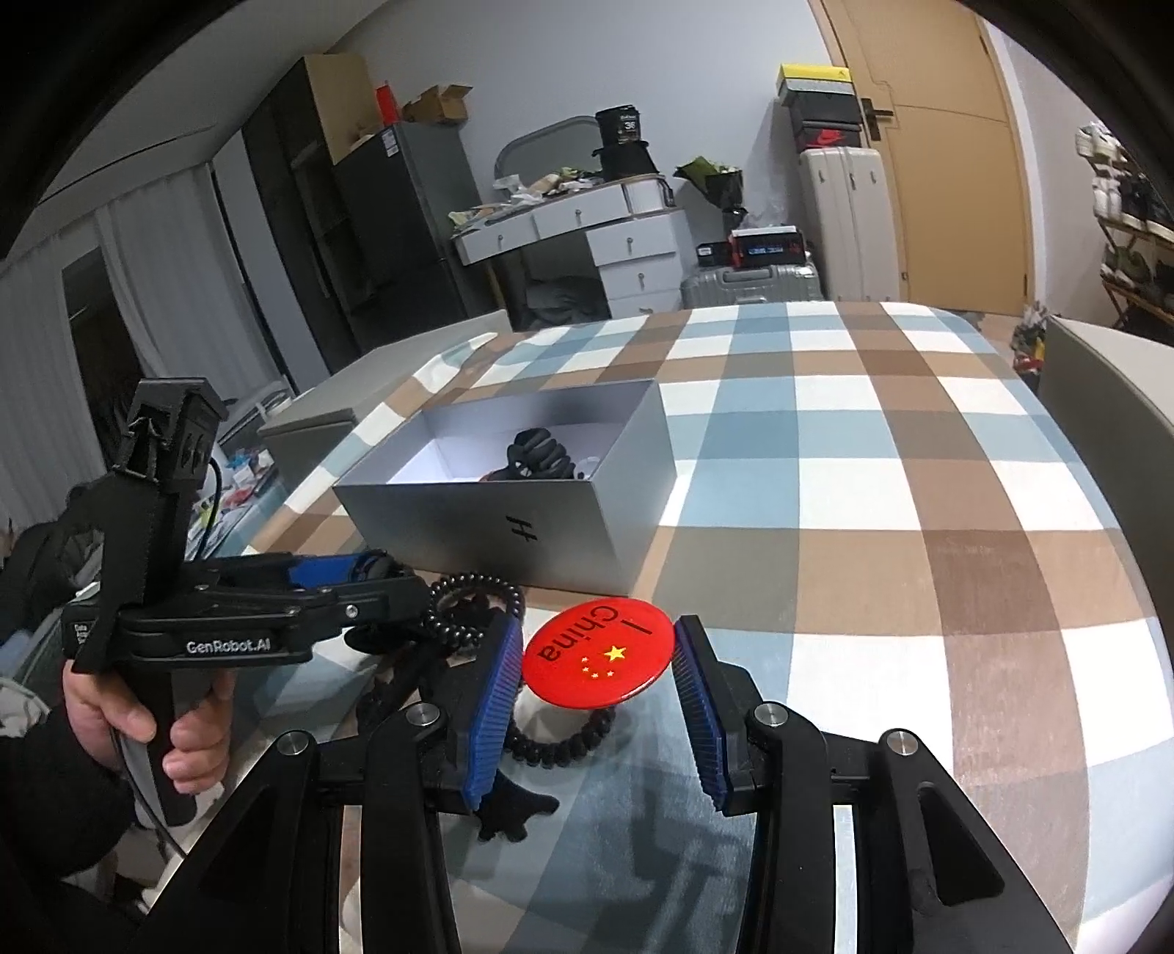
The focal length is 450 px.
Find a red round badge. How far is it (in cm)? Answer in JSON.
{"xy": [601, 650], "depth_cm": 11.2}
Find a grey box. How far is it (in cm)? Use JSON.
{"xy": [560, 534], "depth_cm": 19.1}
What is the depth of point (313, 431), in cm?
56.8
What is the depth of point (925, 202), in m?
1.260
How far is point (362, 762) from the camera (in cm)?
6.6
